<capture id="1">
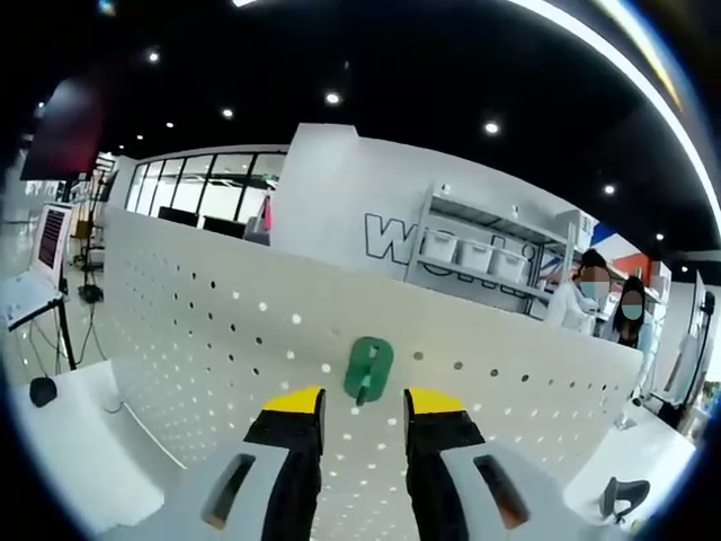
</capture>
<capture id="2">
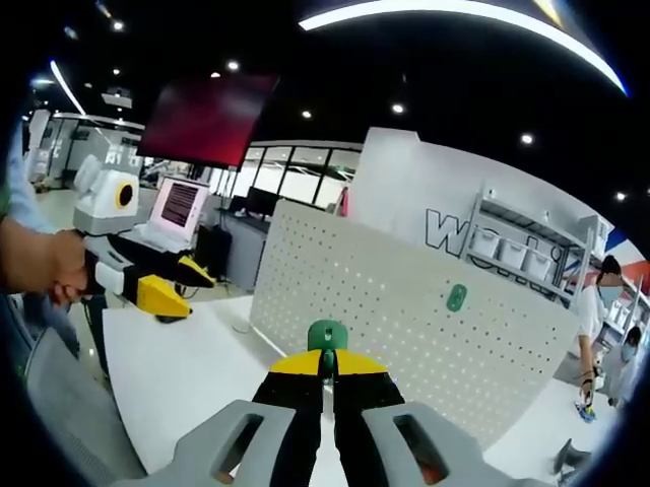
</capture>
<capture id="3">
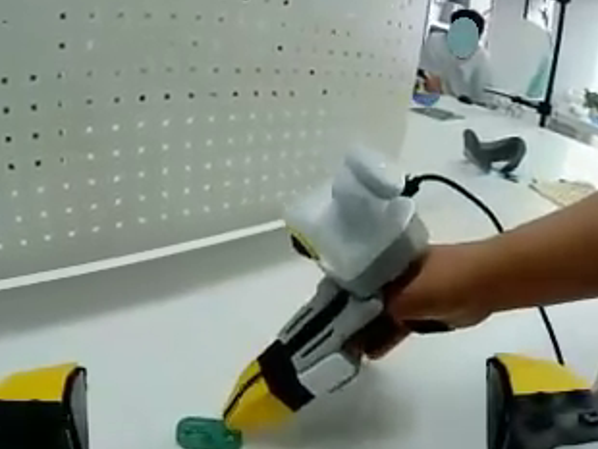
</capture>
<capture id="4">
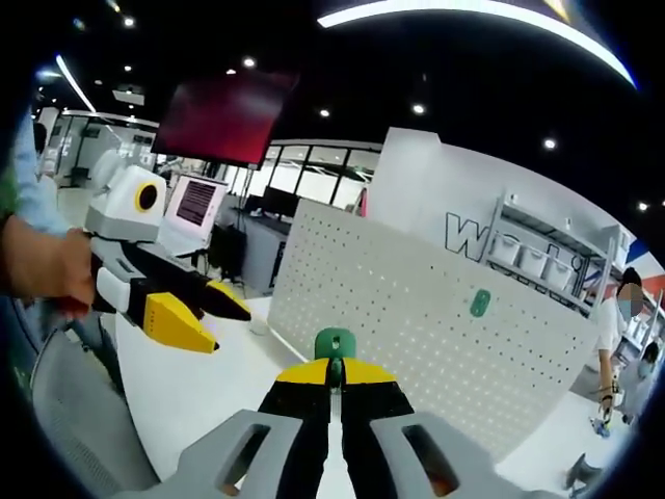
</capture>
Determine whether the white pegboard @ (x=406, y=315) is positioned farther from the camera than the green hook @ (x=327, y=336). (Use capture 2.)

Yes

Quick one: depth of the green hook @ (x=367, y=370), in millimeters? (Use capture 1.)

It's about 137 millimetres away.

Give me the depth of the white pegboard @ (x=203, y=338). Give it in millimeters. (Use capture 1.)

The depth is 161 millimetres.

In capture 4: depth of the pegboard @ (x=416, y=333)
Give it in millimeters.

Approximately 353 millimetres.

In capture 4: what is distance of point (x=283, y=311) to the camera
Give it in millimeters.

About 553 millimetres from the camera.

